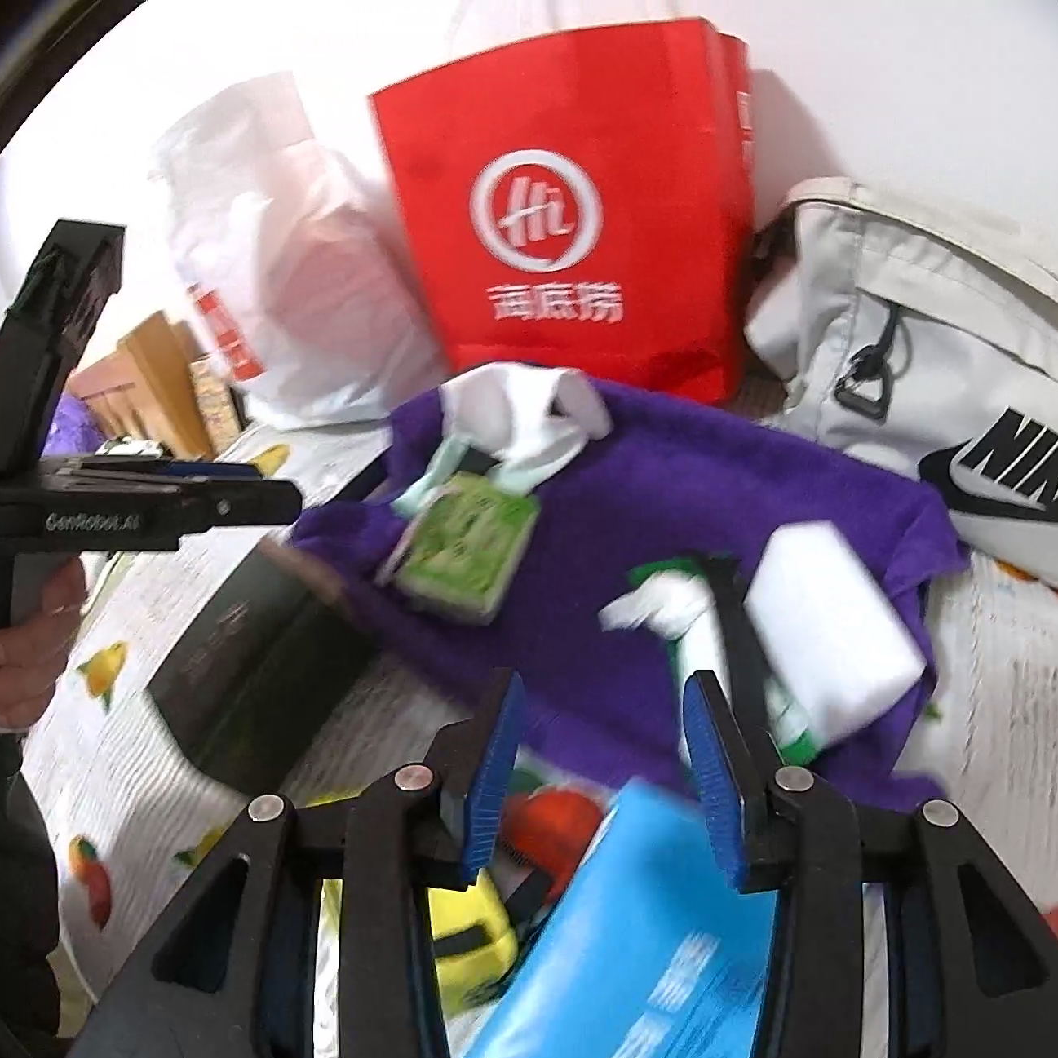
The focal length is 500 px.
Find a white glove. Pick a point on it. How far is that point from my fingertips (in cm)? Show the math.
Where the fingertips would meet: at (607, 692), depth ≈ 12.9 cm
White glove: at (524, 417), depth ≈ 30.5 cm
Forward = object depth - fingertip depth = 30.5 - 12.9 = 17.6 cm
Right of the fingertips ≈ -5.0 cm
Down from the fingertips ≈ -12.2 cm
Total distance = sqrt(forward^2 + right^2 + down^2) = sqrt(17.6^2 + (-5.0)^2 + (-12.2)^2) = 22.0 cm
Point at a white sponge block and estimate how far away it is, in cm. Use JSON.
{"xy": [830, 637], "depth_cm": 17.5}
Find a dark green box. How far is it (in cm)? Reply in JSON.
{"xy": [267, 653], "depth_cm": 18.8}
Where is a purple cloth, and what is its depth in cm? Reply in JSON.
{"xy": [594, 572], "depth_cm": 26.9}
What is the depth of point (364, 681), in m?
0.24
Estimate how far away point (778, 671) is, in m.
0.20
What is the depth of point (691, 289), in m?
0.27
